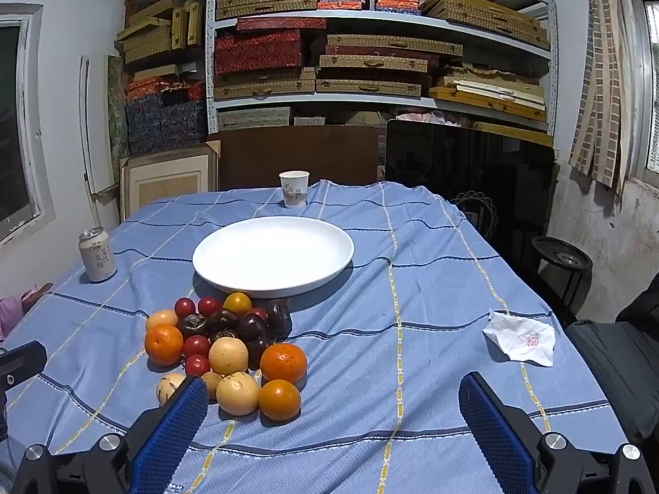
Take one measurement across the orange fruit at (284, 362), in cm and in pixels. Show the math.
True size ≈ 4.5 cm
Endpoints: (261, 359), (307, 366)
Apparent size = √((307 - 261)² + (366 - 359)²) = 47 px
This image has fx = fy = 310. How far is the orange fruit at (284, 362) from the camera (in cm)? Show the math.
Depth = focal length × true size / apparent size = 310 × 4.5 / 47 = 29.7 cm
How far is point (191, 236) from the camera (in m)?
0.612
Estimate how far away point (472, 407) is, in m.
0.096
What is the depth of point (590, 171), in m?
1.068
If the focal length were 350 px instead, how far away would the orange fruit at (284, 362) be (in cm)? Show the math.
Depth = focal length × true size / apparent size = 350 × 4.5 / 47 = 33.5 cm
